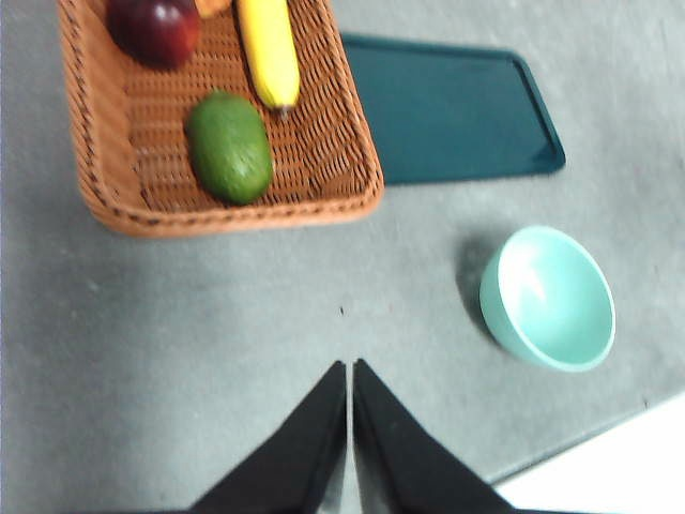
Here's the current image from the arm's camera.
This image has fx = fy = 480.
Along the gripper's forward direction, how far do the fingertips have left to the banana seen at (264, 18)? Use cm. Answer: The approach-axis offset between the TCP and the banana seen at (264, 18) is 32.4 centimeters.
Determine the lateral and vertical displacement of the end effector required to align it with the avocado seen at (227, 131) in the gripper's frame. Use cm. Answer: The alignment correction needed for the avocado seen at (227, 131) in the tool frame is 8.2 centimeters left and 3.7 centimeters up.
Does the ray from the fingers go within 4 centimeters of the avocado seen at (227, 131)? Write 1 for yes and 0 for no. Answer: 0
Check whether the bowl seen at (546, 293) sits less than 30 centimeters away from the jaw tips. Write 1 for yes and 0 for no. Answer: 0
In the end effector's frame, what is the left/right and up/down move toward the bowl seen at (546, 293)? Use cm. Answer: To line the gripper up with the bowl seen at (546, 293) in its own frame, it should move 18.8 centimeters right and 12.6 centimeters down.
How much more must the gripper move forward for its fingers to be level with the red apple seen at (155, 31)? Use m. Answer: Moving straight along its axis, the tool tip reaches the level of the red apple seen at (155, 31) after 0.264 meters.
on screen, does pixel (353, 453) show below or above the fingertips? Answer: In the image, pixel (353, 453) is below the fingertips.
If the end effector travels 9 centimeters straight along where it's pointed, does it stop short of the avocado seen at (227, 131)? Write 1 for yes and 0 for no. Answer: 1
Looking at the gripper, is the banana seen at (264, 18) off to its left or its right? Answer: For alignment with the banana seen at (264, 18), the direction of travel is left.
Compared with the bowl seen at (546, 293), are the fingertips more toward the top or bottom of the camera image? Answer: The fingertips are closer to the bottom edge than the bowl seen at (546, 293).
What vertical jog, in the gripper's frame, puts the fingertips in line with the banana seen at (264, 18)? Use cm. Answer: The gripper's vertical error to the banana seen at (264, 18), expressed in its own frame, is 11.3 centimeters up.
